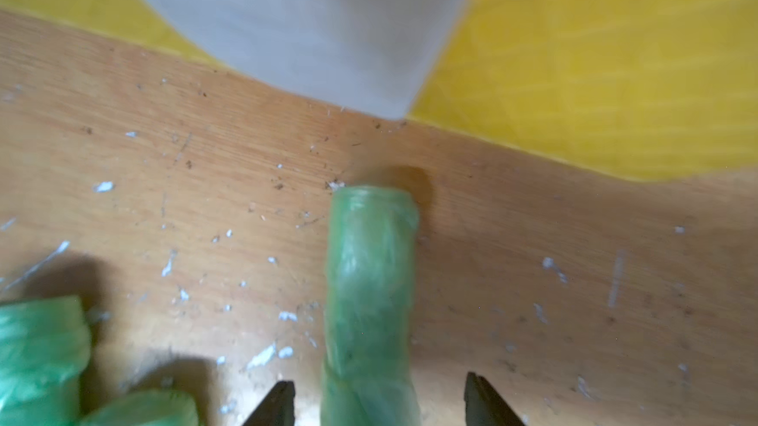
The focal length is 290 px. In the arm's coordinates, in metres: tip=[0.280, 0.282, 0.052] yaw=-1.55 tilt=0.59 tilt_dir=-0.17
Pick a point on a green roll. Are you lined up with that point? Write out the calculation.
Green roll: at (369, 418)
Going straight down, the gripper lands at: (371, 382)
Gap right in the image ≈ 0.000 m
Gap up in the image ≈ -0.012 m
Image right, in the arm's axes = (cos(yaw), sin(yaw)) = (cos(-1.55), sin(-1.55)) = (0.021, -1.000)
Image up, in the arm's axes = (-sin(yaw), cos(yaw)) = (1.000, 0.021)
Move = gap right × image right + gap up × image up = 0.000 × (0.021, -1.000) + (-0.012) × (1.000, 0.021) = (-0.012, 0.000) m
Goal = tip + move = (0.280, 0.282) + (-0.012, 0.000) = (0.268, 0.282) m
Distance to move = √((-0.012)² + 0.000²) = 0.012 m
Lined up (within 0.02 m)? 0.012 < 0.02, so yes
